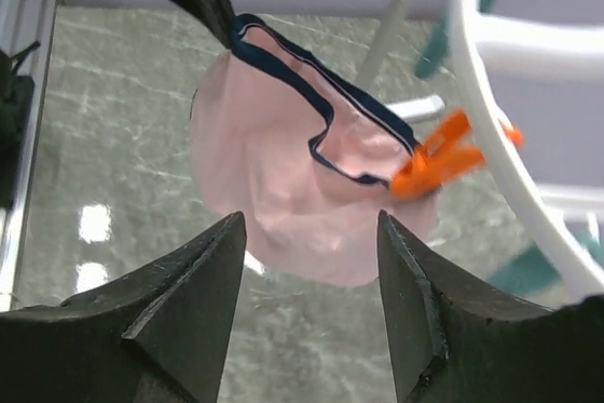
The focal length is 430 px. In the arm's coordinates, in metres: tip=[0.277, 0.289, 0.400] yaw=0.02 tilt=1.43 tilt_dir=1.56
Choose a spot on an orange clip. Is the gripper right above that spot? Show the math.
Orange clip: pixel (441, 159)
Spot straight below the gripper: (242, 365)
Error right in the image: about 0.078 m
Error up in the image: about 0.064 m
Image right, in the arm's axes = (cos(yaw), sin(yaw)) = (cos(0.02), sin(0.02)) = (1.000, 0.020)
Image up, in the arm's axes = (-sin(yaw), cos(yaw)) = (-0.020, 1.000)
Move = error right * image right + error up * image up = 0.078 * (1.000, 0.020) + 0.064 * (-0.020, 1.000) = (0.077, 0.066) m
Goal = tip + move = (0.277, 0.289) + (0.077, 0.066) = (0.354, 0.355) m
Length of the move = sqrt(0.077^2 + 0.066^2) = 0.101 m
Lined up (within 0.02 m)? 0.101 >= 0.02, so no
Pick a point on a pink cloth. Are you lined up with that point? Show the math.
Pink cloth: pixel (298, 150)
Spot straight below the gripper: (242, 365)
Error right in the image: about 0.012 m
Error up in the image: about 0.119 m
Image right, in the arm's axes = (cos(yaw), sin(yaw)) = (cos(0.02), sin(0.02)) = (1.000, 0.020)
Image up, in the arm's axes = (-sin(yaw), cos(yaw)) = (-0.020, 1.000)
Move = error right * image right + error up * image up = 0.012 * (1.000, 0.020) + 0.119 * (-0.020, 1.000) = (0.010, 0.119) m
Goal = tip + move = (0.277, 0.289) + (0.010, 0.119) = (0.287, 0.408) m
Length of the move = sqrt(0.010^2 + 0.119^2) = 0.119 m
Lined up (within 0.02 m)? 0.119 >= 0.02, so no
